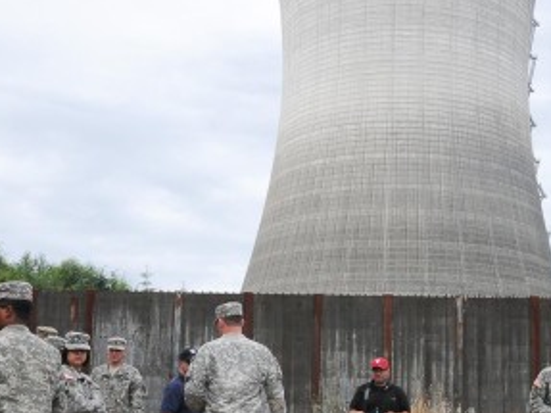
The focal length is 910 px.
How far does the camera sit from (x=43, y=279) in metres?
35.9

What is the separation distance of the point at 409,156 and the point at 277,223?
116 inches

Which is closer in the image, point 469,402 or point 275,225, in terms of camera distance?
point 469,402

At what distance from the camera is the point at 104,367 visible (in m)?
7.53

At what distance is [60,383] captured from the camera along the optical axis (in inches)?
187

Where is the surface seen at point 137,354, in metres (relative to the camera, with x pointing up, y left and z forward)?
(-2.09, 1.92, 13.12)

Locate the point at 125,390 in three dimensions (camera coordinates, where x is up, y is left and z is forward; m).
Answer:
(-1.46, 1.17, 7.34)

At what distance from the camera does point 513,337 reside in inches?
489

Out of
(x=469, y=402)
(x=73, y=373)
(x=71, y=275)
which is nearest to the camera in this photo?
(x=73, y=373)

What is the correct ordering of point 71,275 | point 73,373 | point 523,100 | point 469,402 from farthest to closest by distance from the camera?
1. point 71,275
2. point 523,100
3. point 469,402
4. point 73,373

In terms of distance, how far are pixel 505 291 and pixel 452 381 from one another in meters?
3.93

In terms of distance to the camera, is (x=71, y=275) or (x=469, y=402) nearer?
(x=469, y=402)

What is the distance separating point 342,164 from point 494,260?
319 cm

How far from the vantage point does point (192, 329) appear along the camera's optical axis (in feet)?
42.9

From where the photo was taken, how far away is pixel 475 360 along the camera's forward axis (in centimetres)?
1241

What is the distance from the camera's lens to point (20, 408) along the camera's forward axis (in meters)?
4.42

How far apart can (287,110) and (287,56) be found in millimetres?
1123

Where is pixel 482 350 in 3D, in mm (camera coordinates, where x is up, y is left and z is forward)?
(-2008, -2887, 12422)

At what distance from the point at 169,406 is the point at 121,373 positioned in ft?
1.61

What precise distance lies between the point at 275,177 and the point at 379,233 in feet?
8.88

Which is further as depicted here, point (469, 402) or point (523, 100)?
point (523, 100)

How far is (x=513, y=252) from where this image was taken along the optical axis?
16.1m

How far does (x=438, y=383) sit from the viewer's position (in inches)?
488
